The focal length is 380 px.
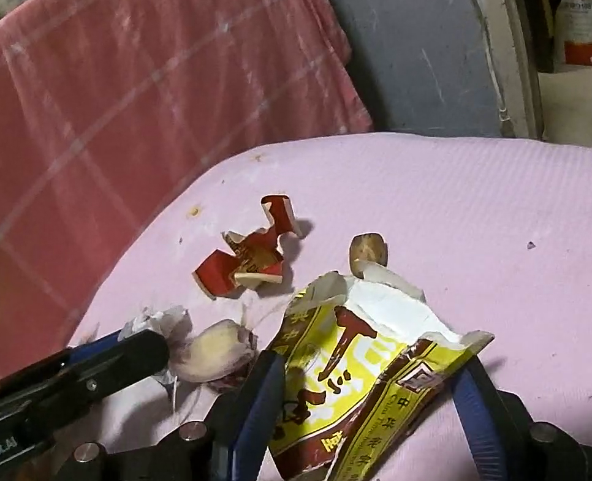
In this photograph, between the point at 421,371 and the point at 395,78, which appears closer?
the point at 421,371

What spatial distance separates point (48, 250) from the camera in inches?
10.72

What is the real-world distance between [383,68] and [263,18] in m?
0.27

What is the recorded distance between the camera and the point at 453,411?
100 millimetres

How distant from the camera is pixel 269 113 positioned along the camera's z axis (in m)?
0.44

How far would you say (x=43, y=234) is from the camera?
26.8 centimetres

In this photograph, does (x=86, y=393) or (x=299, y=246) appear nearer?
(x=86, y=393)

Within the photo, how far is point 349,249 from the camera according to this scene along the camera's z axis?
0.582 ft

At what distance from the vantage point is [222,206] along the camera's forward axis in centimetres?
24.6

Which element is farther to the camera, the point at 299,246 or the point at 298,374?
the point at 299,246

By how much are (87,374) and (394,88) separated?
0.63 metres

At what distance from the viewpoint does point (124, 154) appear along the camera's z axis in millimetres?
317

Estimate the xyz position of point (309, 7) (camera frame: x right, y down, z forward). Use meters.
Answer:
(0.004, -0.321, 0.447)

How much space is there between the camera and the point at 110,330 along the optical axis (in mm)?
221

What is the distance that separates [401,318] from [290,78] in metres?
0.42

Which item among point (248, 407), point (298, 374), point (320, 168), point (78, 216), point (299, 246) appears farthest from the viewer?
point (78, 216)

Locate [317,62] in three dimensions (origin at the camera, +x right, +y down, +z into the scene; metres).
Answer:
(0.022, -0.243, 0.473)

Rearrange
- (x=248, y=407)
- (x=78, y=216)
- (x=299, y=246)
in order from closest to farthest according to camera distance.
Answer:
(x=248, y=407), (x=299, y=246), (x=78, y=216)

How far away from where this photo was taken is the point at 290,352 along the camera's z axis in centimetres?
11.6

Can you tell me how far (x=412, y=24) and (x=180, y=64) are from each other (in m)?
0.36

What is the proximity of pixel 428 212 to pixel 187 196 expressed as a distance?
20.0cm

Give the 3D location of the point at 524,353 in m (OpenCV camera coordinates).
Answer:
(0.071, 0.036, 0.099)

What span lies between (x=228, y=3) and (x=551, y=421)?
0.45 m
